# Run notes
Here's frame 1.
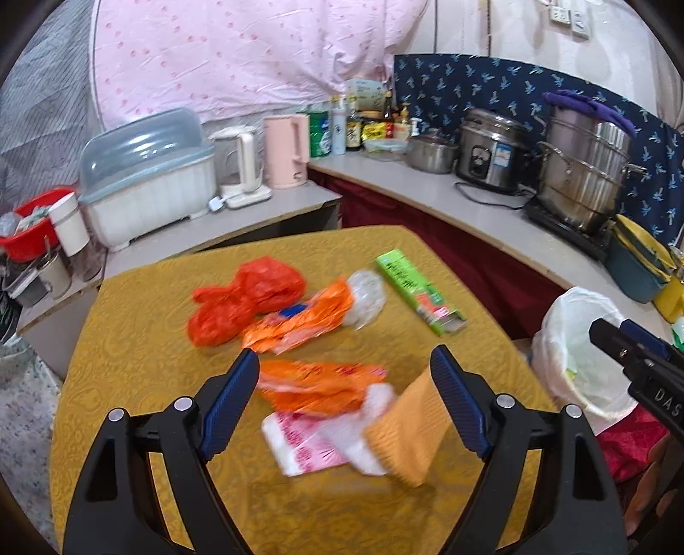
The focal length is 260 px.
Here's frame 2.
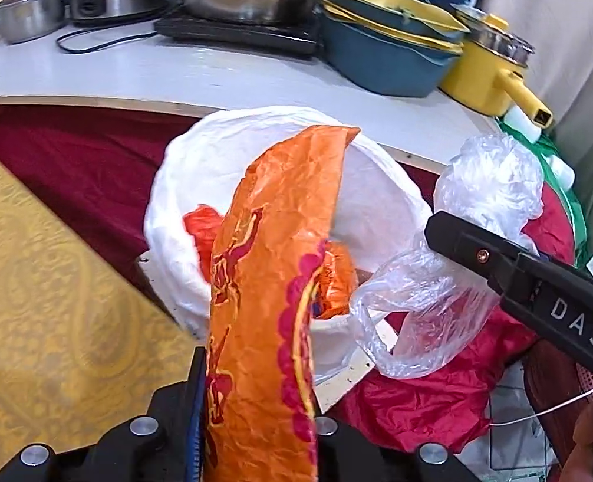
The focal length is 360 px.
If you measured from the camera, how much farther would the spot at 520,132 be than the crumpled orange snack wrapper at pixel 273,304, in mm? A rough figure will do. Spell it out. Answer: Six hundred seven millimetres.
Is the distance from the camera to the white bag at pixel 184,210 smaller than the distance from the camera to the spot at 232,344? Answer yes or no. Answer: No.
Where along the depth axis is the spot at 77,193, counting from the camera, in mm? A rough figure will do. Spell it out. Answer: Six hundred fifty millimetres.
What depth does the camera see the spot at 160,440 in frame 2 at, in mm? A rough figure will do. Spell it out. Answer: Sixty-eight millimetres.
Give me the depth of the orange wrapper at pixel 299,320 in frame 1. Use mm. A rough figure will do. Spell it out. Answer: Two hundred eighty-three millimetres.
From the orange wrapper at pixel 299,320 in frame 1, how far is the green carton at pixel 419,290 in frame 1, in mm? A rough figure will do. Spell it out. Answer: One hundred seventy-six millimetres.
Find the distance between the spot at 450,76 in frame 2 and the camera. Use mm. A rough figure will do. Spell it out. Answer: Five hundred forty-nine millimetres.
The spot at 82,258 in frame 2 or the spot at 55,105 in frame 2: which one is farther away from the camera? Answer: The spot at 55,105 in frame 2.
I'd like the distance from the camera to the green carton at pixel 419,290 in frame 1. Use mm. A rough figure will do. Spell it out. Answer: Three hundred sixty millimetres.
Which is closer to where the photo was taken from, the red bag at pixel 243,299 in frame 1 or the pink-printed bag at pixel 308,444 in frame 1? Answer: The pink-printed bag.
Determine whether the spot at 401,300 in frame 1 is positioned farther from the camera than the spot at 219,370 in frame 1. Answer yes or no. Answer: Yes.
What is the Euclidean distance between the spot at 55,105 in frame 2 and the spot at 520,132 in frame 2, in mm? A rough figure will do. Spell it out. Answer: Nine hundred forty-four millimetres.
